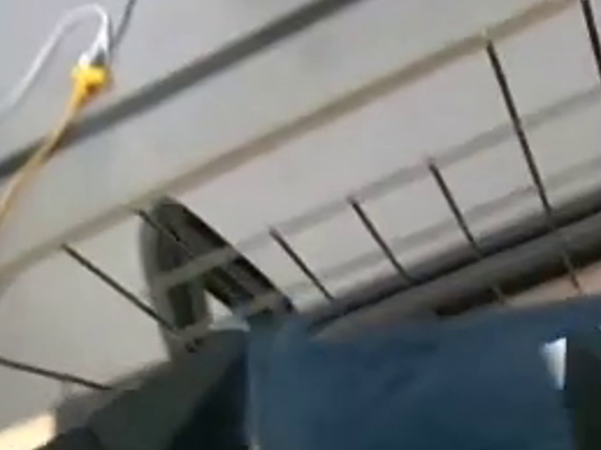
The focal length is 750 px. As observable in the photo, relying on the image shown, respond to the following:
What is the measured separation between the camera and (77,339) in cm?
155.8

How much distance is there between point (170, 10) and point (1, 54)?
1.818 ft

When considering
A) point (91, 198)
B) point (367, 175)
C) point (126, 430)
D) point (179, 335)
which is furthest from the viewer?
point (91, 198)

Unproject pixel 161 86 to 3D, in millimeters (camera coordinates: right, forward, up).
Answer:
(-334, 1821, 332)

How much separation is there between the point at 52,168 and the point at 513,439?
5.945ft

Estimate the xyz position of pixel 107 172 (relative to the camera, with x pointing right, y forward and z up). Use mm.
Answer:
(-448, 1772, 122)

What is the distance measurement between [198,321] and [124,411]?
0.695ft

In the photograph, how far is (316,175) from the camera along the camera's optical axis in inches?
58.41

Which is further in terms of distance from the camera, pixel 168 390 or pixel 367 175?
pixel 367 175

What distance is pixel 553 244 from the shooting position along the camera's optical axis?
26.4cm

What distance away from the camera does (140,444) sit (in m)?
0.072

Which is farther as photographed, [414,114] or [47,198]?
[47,198]

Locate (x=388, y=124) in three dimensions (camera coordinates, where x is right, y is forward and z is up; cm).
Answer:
(17.3, 146.6, 19.7)

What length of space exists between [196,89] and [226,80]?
80mm

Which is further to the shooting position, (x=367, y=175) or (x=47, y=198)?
(x=47, y=198)

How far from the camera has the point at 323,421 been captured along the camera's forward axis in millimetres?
202

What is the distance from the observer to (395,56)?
1568mm

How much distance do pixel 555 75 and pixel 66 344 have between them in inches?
43.56

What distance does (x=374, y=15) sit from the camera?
164.0cm

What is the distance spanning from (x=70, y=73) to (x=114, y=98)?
0.185 m

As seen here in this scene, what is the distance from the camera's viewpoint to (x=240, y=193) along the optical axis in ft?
5.074

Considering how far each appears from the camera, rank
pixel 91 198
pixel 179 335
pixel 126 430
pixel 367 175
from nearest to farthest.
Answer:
pixel 126 430 < pixel 179 335 < pixel 367 175 < pixel 91 198

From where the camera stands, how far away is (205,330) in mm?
284
